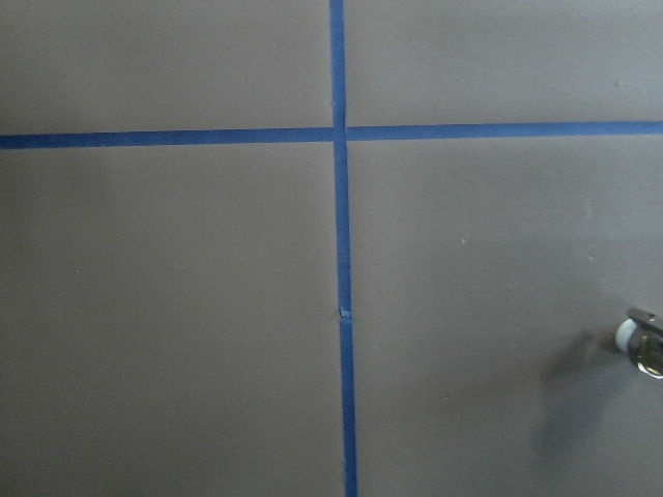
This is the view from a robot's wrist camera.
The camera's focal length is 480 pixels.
- Less than 0.2 m between the lens and the point at (660, 459)? Answer yes or no.
= No
- How far from the camera would you say the point at (607, 80) is (m)?
= 0.329
- What's the z-distance of the point at (325, 270) from the camera (m)?
= 0.337
- How far from the camera would you say the point at (184, 389) is (m)?
= 0.342
